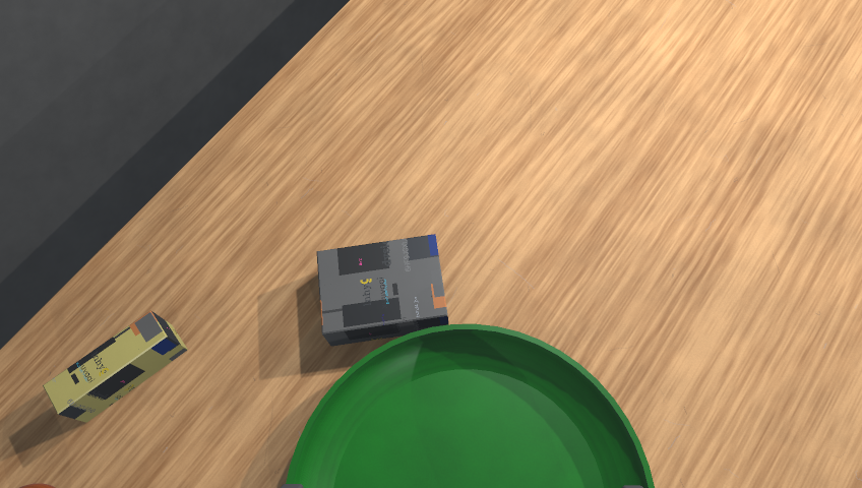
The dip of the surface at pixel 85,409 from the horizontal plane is 90°.
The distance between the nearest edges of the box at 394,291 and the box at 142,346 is 9.8 cm.
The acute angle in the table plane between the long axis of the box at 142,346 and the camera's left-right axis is 38°.
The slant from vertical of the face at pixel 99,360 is 90°.
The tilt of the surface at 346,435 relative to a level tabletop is 28°.
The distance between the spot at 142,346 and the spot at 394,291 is 16.2 cm.
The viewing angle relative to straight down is 24°.
